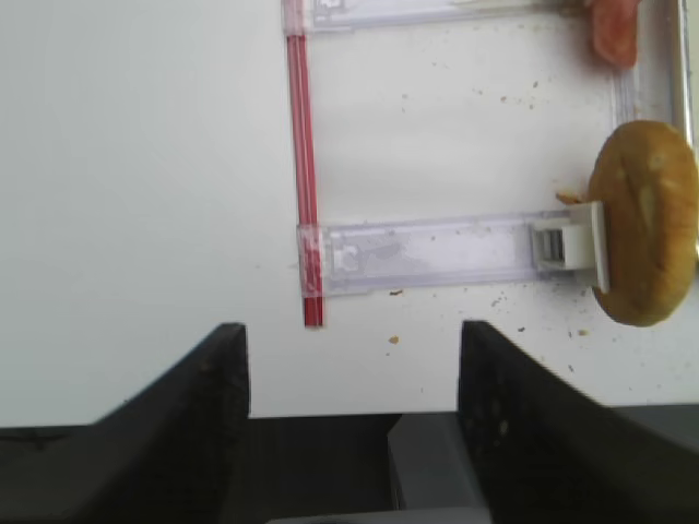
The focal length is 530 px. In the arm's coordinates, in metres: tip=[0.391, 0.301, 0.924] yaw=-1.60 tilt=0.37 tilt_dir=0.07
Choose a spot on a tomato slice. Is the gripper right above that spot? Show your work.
Tomato slice: at (615, 16)
Where the gripper would land: (361, 287)
Error right in the picture ≈ 0.111 m
Error up in the picture ≈ 0.123 m
Picture right, in the arm's axes = (cos(yaw), sin(yaw)) = (cos(-1.60), sin(-1.60)) = (-0.029, -1.000)
Picture up, in the arm's axes = (-sin(yaw), cos(yaw)) = (1.000, -0.029)
Move = error right × picture right + error up × picture up = 0.111 × (-0.029, -1.000) + 0.123 × (1.000, -0.029) = (0.120, -0.115) m
Target = tip + move = (0.391, 0.301) + (0.120, -0.115) = (0.511, 0.186) m
Length of the move = √(0.120² + (-0.115)²) = 0.166 m
Lined up (within 0.02 m)? 0.166 ≥ 0.02, so no
